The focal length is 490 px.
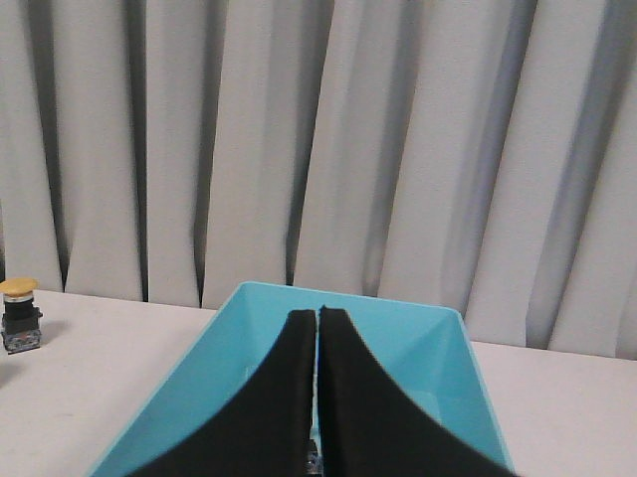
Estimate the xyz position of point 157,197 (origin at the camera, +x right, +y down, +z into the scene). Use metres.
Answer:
(-0.207, -0.039, 0.645)

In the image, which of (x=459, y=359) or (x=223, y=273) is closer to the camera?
(x=459, y=359)

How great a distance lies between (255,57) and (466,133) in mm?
266

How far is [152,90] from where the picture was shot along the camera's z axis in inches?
23.54

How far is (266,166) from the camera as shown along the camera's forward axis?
0.62m

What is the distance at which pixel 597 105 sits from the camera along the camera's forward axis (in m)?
0.58

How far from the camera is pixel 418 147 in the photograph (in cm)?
60.1

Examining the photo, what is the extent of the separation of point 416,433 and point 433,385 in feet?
1.67

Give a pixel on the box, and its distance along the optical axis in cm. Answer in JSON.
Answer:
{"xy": [438, 338], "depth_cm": 53.2}

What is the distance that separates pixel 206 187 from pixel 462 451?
63.0 cm

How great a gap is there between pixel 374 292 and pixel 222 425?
2.114 feet

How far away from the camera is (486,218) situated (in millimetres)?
633

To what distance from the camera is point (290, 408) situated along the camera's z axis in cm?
7.2

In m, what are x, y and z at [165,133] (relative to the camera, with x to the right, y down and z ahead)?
(-0.186, -0.116, 0.613)

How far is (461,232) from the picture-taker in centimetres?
64.0

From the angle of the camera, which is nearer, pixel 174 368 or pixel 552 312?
pixel 174 368

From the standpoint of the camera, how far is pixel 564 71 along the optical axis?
559mm

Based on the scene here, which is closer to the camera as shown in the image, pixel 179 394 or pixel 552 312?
pixel 179 394
